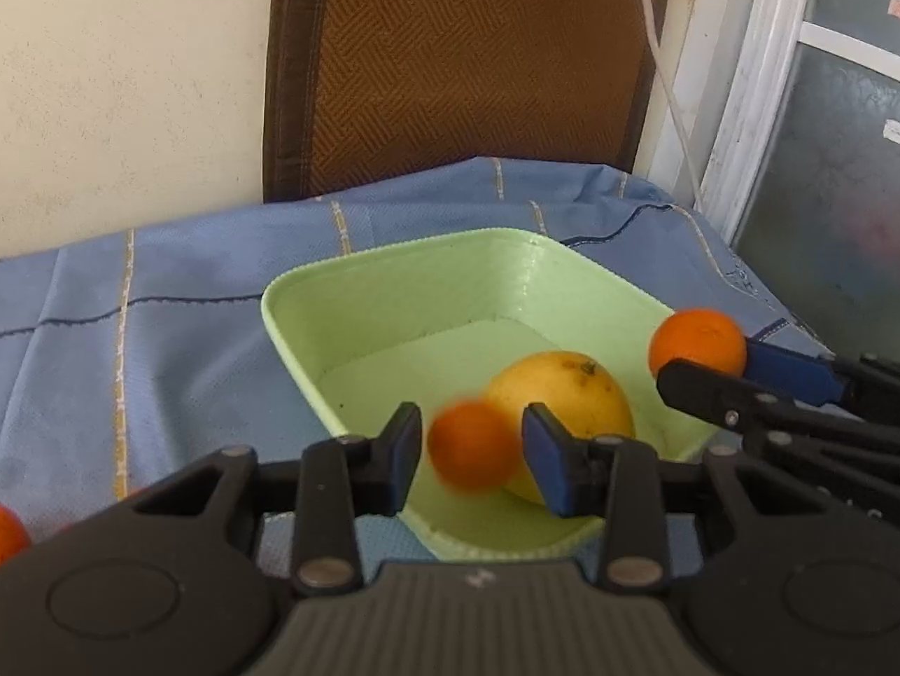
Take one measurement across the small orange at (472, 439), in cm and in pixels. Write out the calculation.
True span ≈ 2.9 cm
Edge pixels: (467, 398), (479, 492)
Span in pixels = √((479 − 467)² + (492 − 398)²) = 95 px
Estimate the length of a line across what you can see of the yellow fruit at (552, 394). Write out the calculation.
True span ≈ 5.5 cm
Edge pixels: (483, 395), (624, 394)
Span in pixels = √((624 − 483)² + (395 − 394)²) = 141 px
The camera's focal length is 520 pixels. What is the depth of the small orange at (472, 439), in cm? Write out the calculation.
Distance from the camera = focal length × true span ÷ span in pixels = 520 × 2.9 ÷ 95 = 15.9 cm
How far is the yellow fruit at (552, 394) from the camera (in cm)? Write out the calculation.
Distance from the camera = focal length × true span ÷ span in pixels = 520 × 5.5 ÷ 141 = 20.3 cm
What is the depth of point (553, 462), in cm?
11.1
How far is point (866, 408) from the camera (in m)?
0.167
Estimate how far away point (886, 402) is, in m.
0.159
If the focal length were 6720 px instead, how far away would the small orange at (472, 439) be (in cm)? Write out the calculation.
Distance from the camera = focal length × true span ÷ span in pixels = 6720 × 2.9 ÷ 95 = 205.1 cm
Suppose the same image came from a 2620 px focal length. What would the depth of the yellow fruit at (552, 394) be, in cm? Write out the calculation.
Distance from the camera = focal length × true span ÷ span in pixels = 2620 × 5.5 ÷ 141 = 102.2 cm
